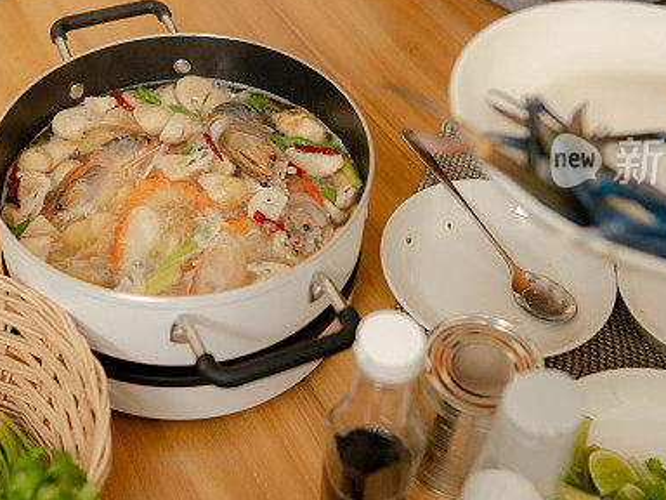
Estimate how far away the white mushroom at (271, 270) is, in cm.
82.3
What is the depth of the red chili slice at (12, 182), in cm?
92.0
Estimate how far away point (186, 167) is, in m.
0.945
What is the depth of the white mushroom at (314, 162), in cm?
93.3
